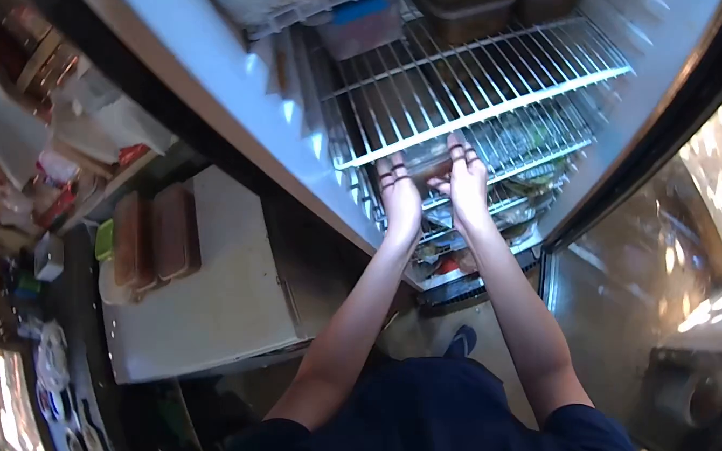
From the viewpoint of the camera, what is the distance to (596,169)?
560 mm

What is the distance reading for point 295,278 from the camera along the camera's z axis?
2.642ft

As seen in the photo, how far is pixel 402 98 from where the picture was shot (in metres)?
0.401

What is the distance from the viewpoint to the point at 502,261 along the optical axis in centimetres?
40.3

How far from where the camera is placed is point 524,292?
0.388 metres

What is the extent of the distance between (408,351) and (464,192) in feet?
3.920

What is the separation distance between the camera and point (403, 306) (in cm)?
150.2

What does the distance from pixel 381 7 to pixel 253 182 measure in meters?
0.274

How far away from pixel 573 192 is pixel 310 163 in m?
0.709

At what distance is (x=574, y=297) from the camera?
1.028 m

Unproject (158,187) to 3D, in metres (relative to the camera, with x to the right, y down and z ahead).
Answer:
(-0.594, -0.096, 0.829)

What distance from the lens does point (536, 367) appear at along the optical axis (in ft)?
1.218

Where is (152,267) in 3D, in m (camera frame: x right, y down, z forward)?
(-0.574, 0.125, 0.773)

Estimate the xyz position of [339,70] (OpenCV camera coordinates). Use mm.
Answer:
(-36, -226, 450)

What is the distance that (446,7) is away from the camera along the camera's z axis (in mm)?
333
